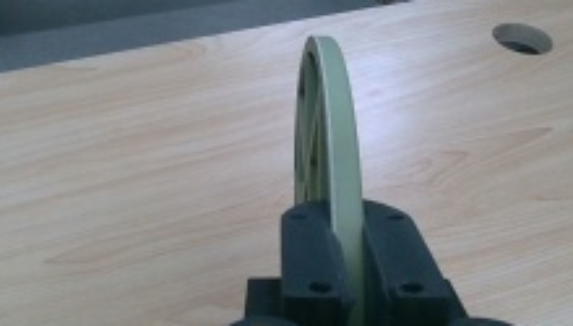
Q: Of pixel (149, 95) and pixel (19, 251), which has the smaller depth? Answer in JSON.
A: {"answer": "pixel (19, 251)"}
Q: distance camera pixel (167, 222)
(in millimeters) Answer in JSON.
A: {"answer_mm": 304}
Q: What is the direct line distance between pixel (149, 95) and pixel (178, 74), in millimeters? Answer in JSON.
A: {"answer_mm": 30}
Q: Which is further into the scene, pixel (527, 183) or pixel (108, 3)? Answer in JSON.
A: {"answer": "pixel (108, 3)"}
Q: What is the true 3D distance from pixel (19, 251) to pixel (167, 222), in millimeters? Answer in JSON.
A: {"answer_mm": 76}
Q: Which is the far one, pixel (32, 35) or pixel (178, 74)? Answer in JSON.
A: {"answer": "pixel (32, 35)"}
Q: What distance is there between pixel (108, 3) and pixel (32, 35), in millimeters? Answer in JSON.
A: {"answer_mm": 240}
